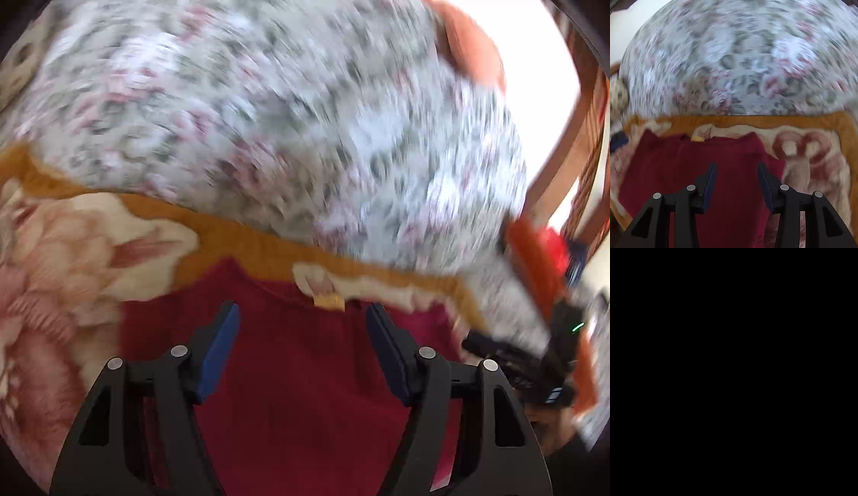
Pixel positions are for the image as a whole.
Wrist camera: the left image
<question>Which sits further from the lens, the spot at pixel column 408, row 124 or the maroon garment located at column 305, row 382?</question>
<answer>The spot at pixel column 408, row 124.</answer>
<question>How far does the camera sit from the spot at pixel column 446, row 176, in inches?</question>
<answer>16.0 inches.</answer>
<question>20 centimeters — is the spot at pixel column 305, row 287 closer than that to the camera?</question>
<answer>No.</answer>
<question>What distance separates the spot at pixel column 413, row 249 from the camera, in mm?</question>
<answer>438 millimeters.</answer>
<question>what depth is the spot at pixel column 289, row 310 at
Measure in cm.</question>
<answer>24.8 centimeters.</answer>
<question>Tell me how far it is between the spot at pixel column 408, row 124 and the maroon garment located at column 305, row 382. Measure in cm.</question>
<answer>42.0 centimeters.</answer>
